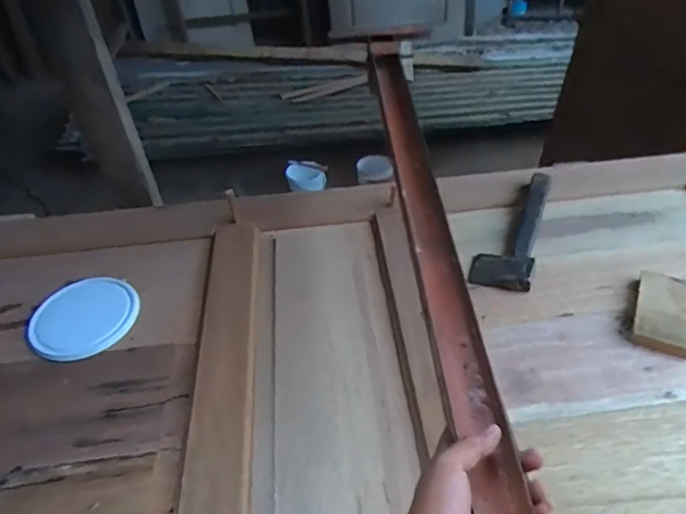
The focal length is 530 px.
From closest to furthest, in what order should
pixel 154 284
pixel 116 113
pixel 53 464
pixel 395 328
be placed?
pixel 53 464
pixel 395 328
pixel 154 284
pixel 116 113

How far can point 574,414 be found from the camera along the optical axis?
75.8 cm

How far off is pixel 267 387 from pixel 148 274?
14.66 inches

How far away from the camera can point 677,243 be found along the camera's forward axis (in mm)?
990

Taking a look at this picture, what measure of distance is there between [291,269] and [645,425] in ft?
2.065

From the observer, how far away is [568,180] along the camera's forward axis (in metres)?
1.154

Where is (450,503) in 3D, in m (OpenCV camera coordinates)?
(0.082, 0.184, 0.407)

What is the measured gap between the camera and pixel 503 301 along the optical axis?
0.919m

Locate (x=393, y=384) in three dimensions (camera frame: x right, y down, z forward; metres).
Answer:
(0.079, 0.191, 0.816)

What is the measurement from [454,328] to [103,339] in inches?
24.40

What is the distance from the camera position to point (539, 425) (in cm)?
74.3

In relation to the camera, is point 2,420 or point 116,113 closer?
point 2,420

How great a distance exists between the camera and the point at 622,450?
28.18 inches

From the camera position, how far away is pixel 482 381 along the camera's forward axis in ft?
1.775

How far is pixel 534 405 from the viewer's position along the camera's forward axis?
0.768 m

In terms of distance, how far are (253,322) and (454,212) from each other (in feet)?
1.554

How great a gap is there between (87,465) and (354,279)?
1.633 ft

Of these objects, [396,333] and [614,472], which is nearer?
[614,472]

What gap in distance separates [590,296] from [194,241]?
0.752m

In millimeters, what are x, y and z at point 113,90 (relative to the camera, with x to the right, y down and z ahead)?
(-639, -468, 1500)

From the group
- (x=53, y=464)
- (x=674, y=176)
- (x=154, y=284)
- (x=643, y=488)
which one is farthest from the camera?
(x=674, y=176)

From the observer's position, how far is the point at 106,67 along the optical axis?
1386mm

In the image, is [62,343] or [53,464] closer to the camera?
[53,464]
